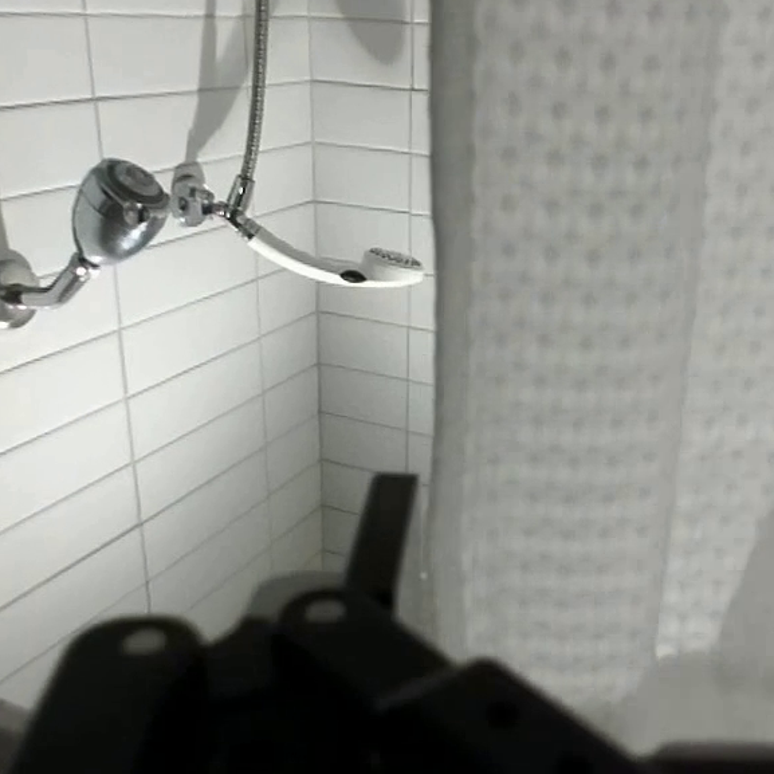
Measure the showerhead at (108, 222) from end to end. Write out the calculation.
Real size: about 9.0 cm
Edge pixels: (84, 260), (144, 171)
Size in pixels = sqrt((144 - 84)^2 + (260 - 171)^2) = 107 px
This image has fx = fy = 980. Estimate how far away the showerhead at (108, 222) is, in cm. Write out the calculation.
Distance = focal length * real size / size in pixels = 980 * 9.0 / 107 = 82.4 cm
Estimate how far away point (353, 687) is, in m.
0.099
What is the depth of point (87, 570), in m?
1.021
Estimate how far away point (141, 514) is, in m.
1.085
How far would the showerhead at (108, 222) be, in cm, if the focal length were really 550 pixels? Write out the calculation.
Distance = focal length * real size / size in pixels = 550 * 9.0 / 107 = 46.3 cm
